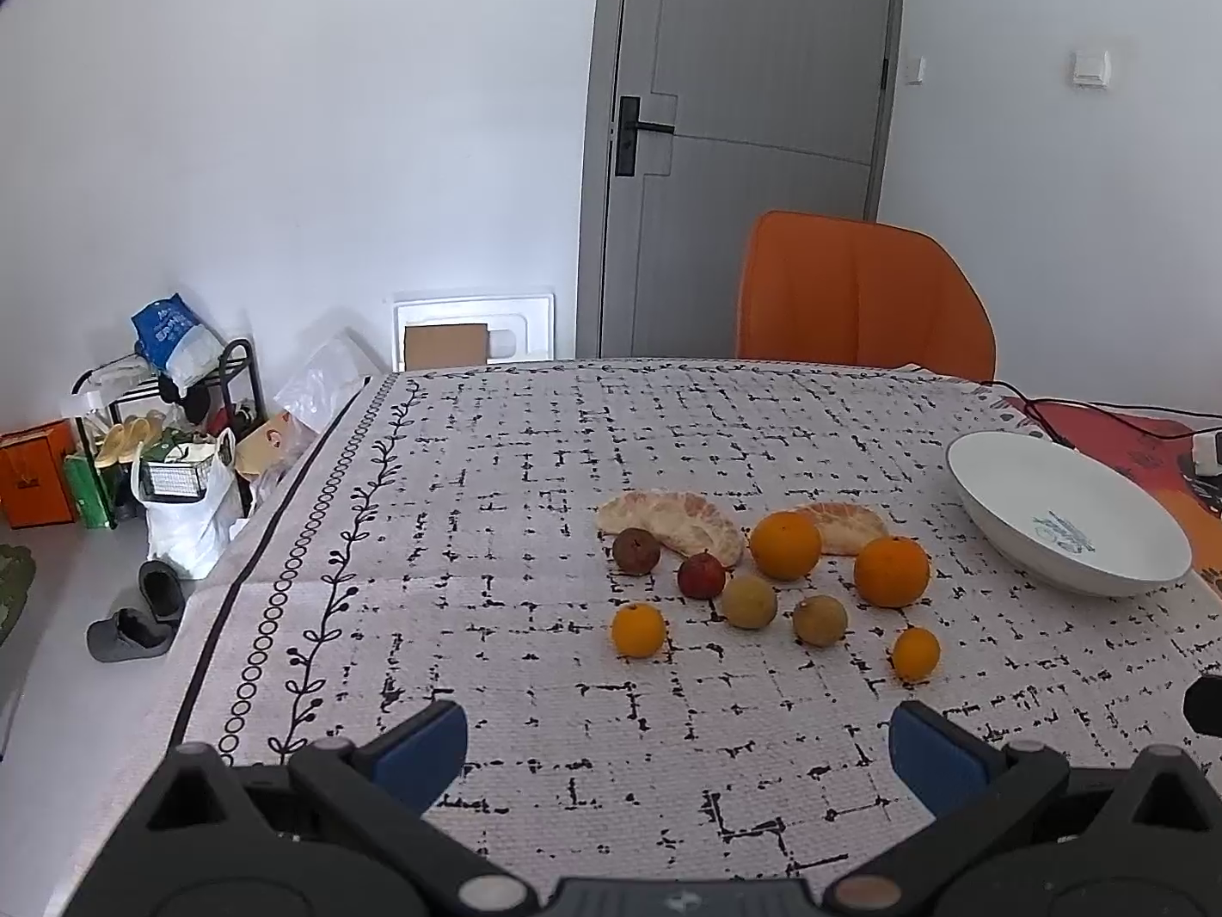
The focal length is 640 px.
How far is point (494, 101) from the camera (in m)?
1.33
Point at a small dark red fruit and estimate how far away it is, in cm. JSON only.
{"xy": [699, 575], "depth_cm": 32.7}
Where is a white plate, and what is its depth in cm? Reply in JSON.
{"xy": [1067, 518], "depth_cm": 44.0}
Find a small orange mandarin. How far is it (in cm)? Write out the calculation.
Pixel: (891, 568)
Edges: (892, 537), (892, 607)
Size in pixels = 607 − 537 = 70 px
Physical size ≈ 3.8 cm
Distance = focal length × physical size / size in pixels = 640 × 3.8 / 70 = 34.7 cm
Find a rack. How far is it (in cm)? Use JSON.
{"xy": [236, 359], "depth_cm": 145.6}
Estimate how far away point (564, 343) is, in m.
1.76
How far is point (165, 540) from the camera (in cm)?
129.6
